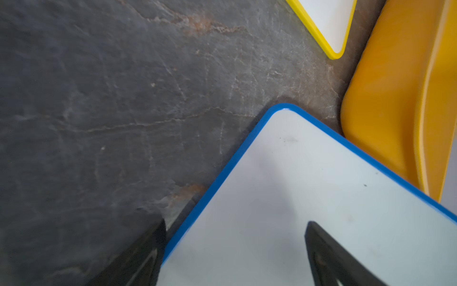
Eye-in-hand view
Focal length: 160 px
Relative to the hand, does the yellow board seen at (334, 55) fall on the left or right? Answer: right
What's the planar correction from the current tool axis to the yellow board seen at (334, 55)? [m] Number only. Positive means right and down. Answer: 0.113, -0.087
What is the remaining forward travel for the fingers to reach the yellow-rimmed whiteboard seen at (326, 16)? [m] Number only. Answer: 0.138
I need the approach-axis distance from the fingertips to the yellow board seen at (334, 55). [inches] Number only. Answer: 5.3
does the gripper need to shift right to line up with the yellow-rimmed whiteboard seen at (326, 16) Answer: Yep
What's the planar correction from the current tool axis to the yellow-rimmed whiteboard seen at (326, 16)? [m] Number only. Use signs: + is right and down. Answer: 0.098, -0.120
